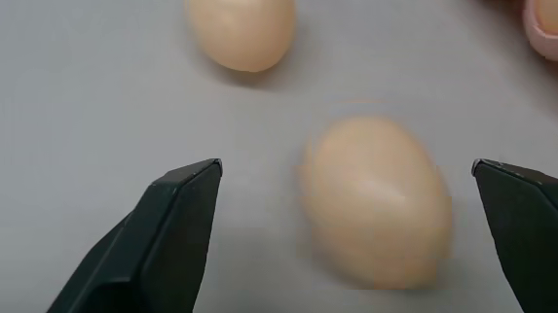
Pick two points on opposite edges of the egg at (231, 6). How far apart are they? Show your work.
Physical size ≈ 3.6 cm
Endpoints: (186, 6), (294, 6)
Apparent size = 294 - 186 = 108 px
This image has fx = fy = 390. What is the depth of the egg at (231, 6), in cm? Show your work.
Depth = focal length * physical size / apparent size = 390 * 3.6 / 108 = 13.0 cm
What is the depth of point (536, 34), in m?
0.154
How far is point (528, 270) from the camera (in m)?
0.078
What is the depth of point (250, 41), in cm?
12.4
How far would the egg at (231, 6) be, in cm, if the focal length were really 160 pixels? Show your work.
Depth = focal length * physical size / apparent size = 160 * 3.6 / 108 = 5.3 cm
